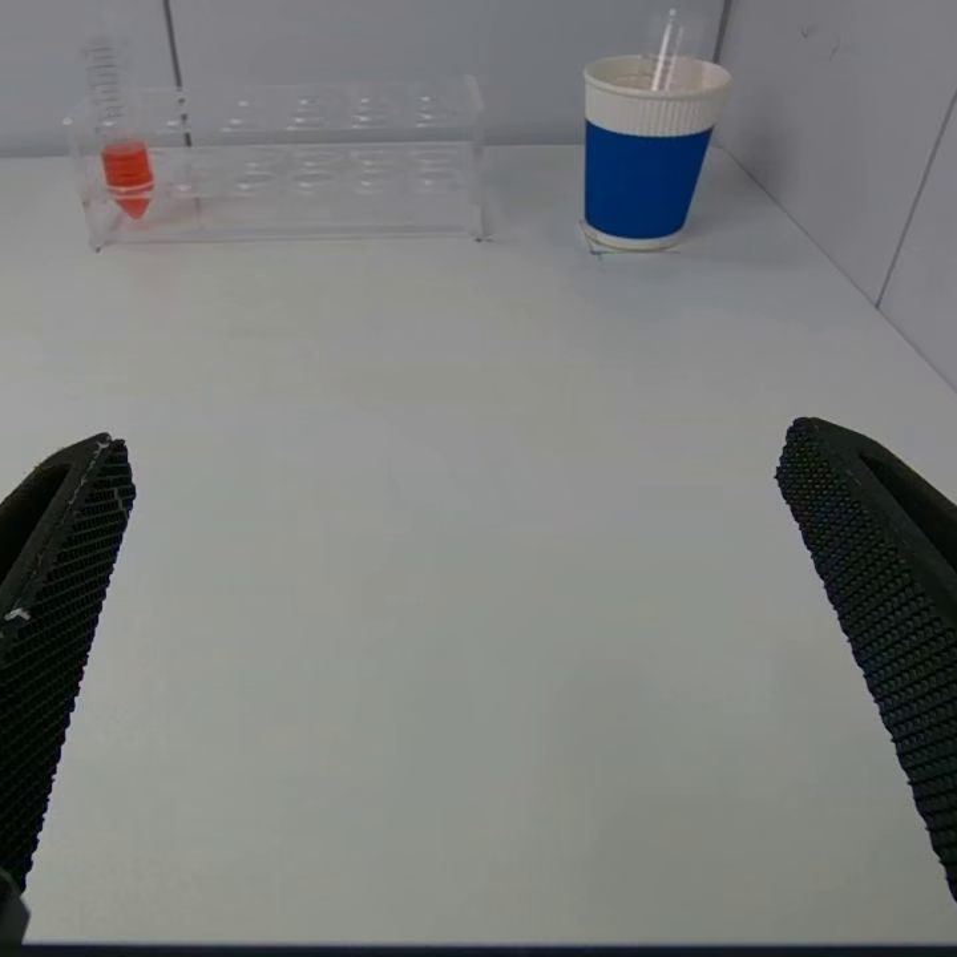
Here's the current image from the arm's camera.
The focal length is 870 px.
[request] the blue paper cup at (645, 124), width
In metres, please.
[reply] 0.064 metres.
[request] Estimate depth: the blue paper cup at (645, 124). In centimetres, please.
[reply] 45.0 centimetres.
